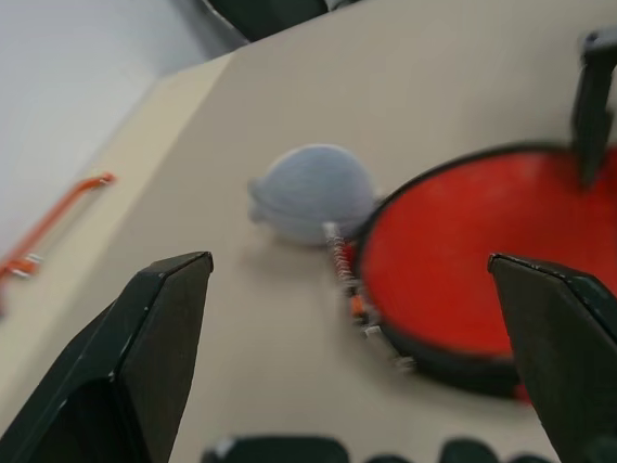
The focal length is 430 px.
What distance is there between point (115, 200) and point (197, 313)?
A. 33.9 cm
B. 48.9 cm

B

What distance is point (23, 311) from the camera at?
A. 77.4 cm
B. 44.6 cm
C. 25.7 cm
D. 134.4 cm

B

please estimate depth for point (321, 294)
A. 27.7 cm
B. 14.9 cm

A

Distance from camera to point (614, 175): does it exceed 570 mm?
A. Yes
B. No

B

